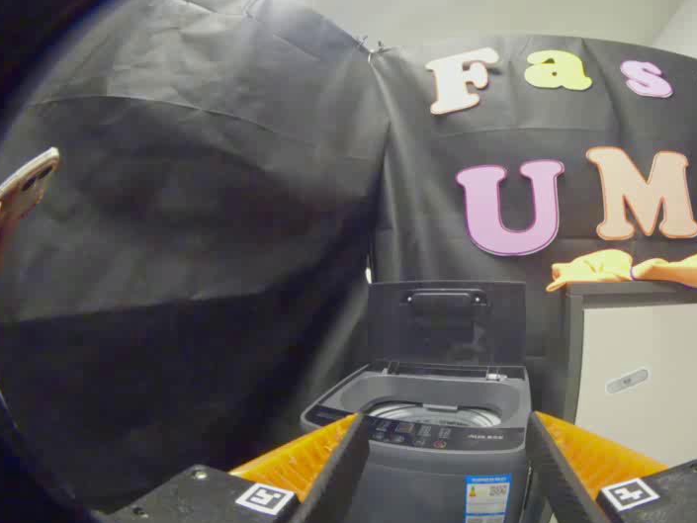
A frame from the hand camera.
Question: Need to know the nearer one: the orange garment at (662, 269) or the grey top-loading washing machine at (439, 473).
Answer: Out of the orange garment at (662, 269) and the grey top-loading washing machine at (439, 473), closest to the camera is the orange garment.

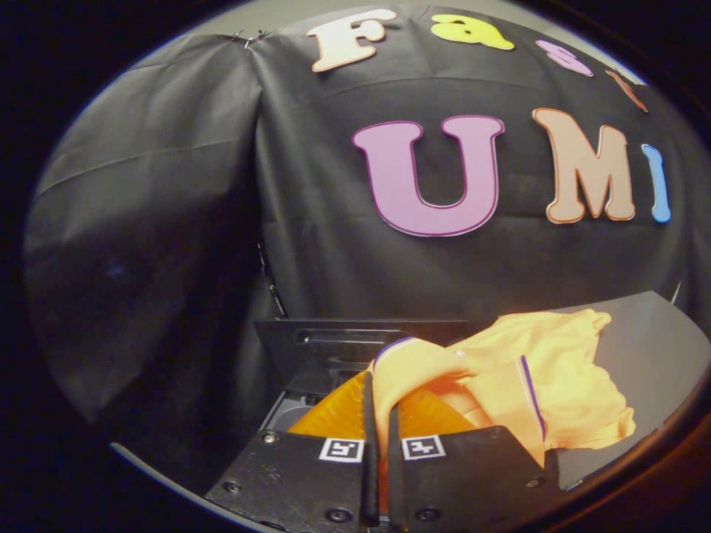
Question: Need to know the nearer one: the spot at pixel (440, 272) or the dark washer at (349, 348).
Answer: Out of the spot at pixel (440, 272) and the dark washer at (349, 348), closest to the camera is the dark washer at (349, 348).

